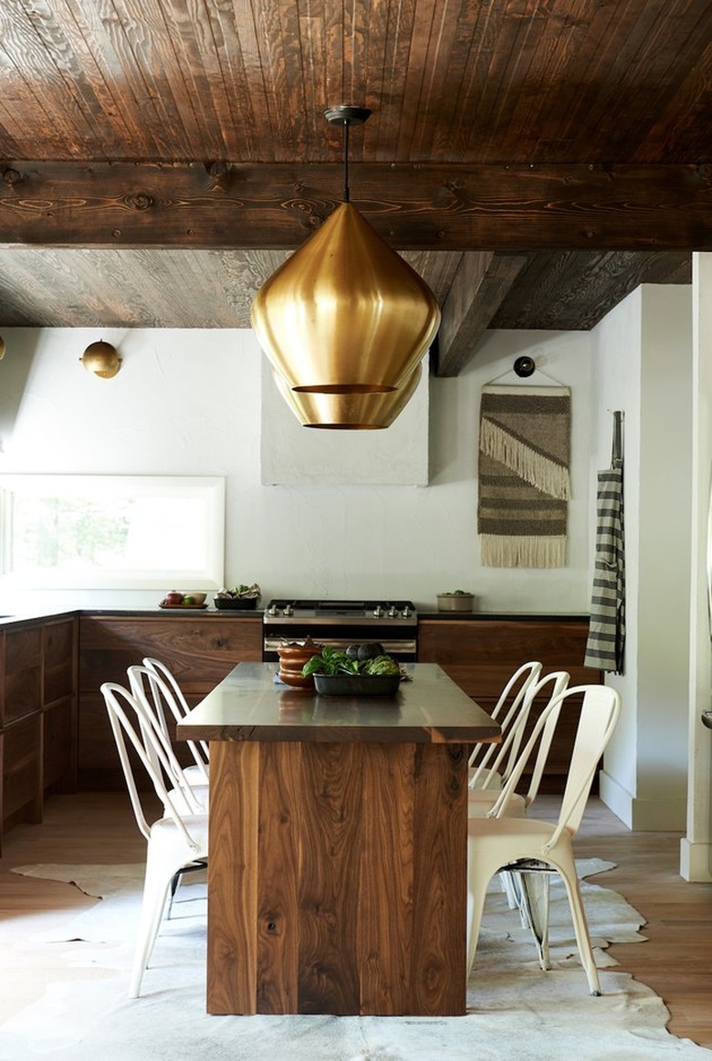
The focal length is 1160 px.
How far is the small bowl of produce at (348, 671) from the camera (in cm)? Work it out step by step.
Edges: (302, 673), (404, 673)
Physical size ≈ 32.3 cm
Apparent size = 404 - 302 = 102 px
Distance from the camera = focal length · physical size / apparent size = 1160 · 32.3 / 102 = 367.3 cm
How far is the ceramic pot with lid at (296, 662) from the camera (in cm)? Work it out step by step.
Edges: (307, 638), (307, 688)
Physical size ≈ 16.4 cm
Apparent size = 688 - 638 = 50 px
Distance from the camera = focal length · physical size / apparent size = 1160 · 16.4 / 50 = 380.5 cm
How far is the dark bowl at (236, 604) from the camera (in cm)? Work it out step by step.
Edges: (213, 603), (258, 604)
Physical size ≈ 24.1 cm
Apparent size = √((258 - 213)² + (604 - 603)²) = 45 px
Distance from the camera = focal length · physical size / apparent size = 1160 · 24.1 / 45 = 621.2 cm
